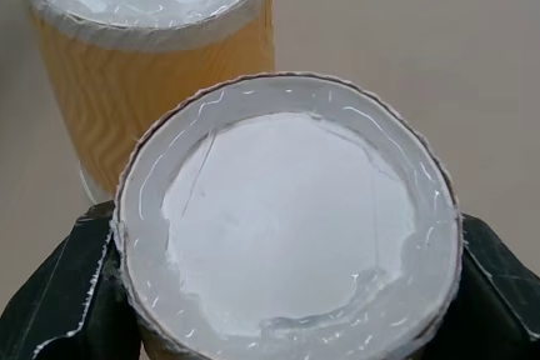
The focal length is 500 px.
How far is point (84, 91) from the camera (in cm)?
10.8
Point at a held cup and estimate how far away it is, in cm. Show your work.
Pixel: (288, 229)
Edge pixels: (114, 238), (461, 253)
Apparent span = sqrt((461 - 114)^2 + (253 - 238)^2) = 347 px
Actual span ≈ 4.7 cm
Distance = focal length * actual span / apparent span = 500 * 4.7 / 347 = 6.8 cm
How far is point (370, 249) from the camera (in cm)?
6.9
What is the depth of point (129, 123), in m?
0.111
